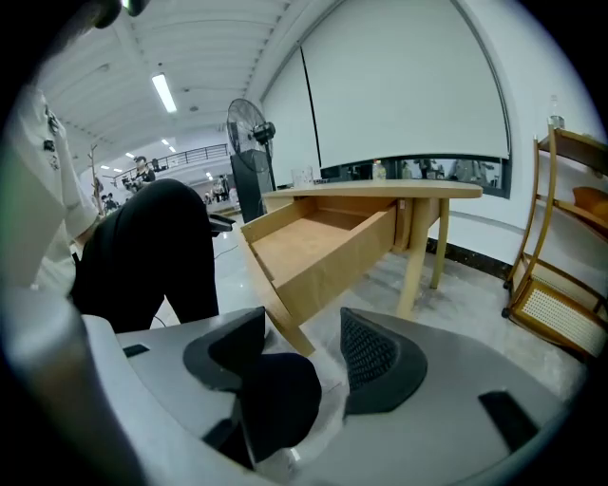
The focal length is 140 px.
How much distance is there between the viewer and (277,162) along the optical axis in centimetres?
258.7

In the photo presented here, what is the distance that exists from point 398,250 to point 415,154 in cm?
100.9

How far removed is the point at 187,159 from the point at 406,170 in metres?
9.848

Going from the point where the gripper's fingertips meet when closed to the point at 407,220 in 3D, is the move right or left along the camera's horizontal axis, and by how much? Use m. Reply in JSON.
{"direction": "right", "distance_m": 0.190}

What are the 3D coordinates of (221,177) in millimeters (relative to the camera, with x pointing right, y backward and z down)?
(-4733, -7092, -3596)

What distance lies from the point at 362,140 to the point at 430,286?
1.238 meters

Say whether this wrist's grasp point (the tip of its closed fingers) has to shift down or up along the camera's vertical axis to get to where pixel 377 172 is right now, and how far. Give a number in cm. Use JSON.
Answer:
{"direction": "up", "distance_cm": 56.9}

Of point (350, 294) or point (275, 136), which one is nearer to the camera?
point (350, 294)

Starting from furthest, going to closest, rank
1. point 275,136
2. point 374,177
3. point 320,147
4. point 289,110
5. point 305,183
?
1. point 275,136
2. point 289,110
3. point 320,147
4. point 374,177
5. point 305,183

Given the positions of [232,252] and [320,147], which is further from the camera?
[320,147]

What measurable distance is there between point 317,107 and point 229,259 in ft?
6.127

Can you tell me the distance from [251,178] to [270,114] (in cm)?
170.0

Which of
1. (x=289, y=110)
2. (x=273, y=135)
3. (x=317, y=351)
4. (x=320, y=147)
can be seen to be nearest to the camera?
(x=317, y=351)

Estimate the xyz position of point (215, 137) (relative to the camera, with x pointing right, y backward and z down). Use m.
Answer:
(-4.620, -5.681, -5.350)

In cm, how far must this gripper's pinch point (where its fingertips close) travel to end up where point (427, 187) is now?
22.8

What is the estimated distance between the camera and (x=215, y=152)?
675.0 centimetres

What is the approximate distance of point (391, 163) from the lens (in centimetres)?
100.6

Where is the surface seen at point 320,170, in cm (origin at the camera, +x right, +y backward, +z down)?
(19.2, -167.2, -88.3)

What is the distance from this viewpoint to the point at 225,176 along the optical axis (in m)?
7.180

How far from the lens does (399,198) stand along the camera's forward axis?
0.216 metres

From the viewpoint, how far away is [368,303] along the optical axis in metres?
0.533

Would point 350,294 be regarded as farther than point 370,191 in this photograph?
Yes

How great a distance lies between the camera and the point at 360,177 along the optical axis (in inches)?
52.34

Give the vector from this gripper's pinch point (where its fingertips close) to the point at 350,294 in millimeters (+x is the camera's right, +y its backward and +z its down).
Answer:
(206, -492, 185)

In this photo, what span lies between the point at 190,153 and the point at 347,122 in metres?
9.260

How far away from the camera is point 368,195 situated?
0.732 feet

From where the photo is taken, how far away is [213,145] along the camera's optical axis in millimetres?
6537
